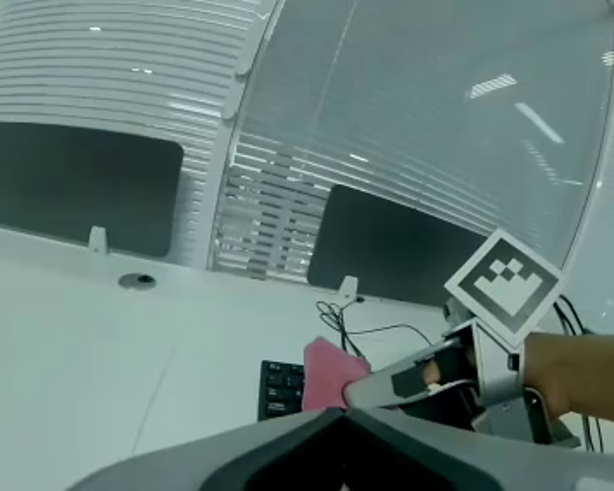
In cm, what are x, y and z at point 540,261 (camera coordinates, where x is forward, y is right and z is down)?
(13.7, 15.9, 0.6)

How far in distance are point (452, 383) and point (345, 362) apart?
102 mm

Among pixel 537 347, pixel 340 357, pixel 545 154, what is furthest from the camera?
pixel 545 154

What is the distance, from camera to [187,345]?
1.056 ft

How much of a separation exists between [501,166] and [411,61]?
0.39 meters

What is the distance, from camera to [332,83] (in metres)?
0.54

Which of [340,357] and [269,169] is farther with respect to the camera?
[269,169]

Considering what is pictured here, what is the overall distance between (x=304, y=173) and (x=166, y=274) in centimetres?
36.3

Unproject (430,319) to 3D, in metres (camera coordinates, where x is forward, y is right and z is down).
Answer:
(0.611, 0.321, 0.190)

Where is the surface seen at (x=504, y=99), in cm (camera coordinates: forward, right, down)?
(59.0, 54.8, -45.0)

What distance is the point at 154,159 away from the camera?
19.32 inches

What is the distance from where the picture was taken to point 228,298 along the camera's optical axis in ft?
1.58

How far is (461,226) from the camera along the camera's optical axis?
0.62m

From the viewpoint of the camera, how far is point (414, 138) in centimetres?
59.3

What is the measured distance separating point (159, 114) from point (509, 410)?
70.5 centimetres

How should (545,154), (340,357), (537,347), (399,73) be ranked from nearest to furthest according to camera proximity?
(537,347), (340,357), (399,73), (545,154)

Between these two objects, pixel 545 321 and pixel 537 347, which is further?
pixel 545 321

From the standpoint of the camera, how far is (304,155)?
572mm

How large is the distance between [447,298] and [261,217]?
561 mm

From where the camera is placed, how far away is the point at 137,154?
482mm

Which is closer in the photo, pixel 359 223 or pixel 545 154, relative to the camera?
pixel 359 223

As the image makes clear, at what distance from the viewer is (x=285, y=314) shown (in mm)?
473

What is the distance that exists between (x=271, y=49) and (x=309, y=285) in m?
0.53
